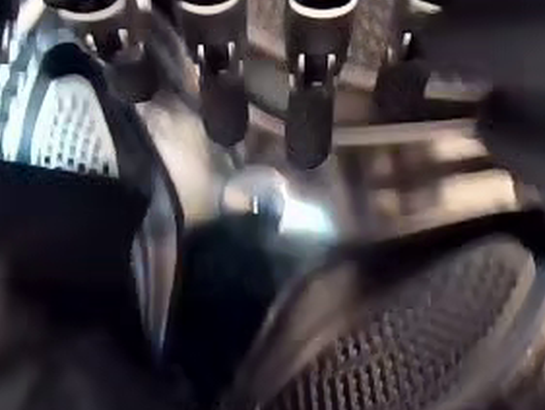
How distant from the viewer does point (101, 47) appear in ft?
0.445

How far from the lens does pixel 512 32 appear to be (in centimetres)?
6.4

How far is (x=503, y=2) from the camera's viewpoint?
0.210ft

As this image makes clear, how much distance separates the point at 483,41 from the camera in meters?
0.069
